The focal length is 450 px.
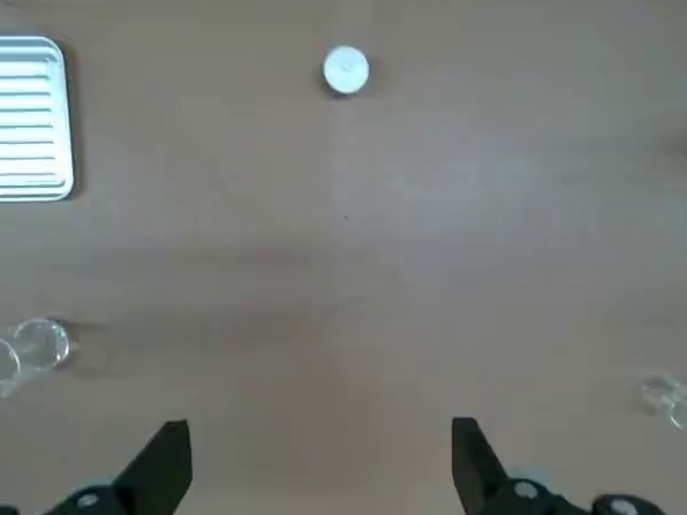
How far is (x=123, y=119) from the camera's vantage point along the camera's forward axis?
0.569 meters

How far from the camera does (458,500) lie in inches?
24.13

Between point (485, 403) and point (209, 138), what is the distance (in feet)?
1.657

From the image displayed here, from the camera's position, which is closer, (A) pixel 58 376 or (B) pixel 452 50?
(B) pixel 452 50

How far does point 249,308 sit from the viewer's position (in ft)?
1.940

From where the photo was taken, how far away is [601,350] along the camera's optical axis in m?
0.588

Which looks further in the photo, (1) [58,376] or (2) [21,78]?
(1) [58,376]

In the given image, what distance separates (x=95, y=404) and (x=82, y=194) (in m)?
0.287

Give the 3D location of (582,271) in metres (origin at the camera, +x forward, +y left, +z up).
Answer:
(0.577, -0.313, -0.018)

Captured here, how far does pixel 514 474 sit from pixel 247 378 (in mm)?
393

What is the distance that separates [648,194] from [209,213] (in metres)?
0.566

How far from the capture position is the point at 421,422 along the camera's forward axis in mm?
603

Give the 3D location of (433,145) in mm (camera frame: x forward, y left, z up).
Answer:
(564, -114, 141)

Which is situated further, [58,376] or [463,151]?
[58,376]

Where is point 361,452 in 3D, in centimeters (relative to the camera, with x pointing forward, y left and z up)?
(60.9, -2.5, -26.9)

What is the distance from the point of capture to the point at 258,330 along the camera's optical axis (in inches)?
23.39

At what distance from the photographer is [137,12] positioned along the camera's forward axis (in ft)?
1.819

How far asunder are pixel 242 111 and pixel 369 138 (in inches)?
6.42

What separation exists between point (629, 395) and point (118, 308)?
0.700 m

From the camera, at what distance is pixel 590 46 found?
0.548 meters

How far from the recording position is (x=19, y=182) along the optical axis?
577 mm
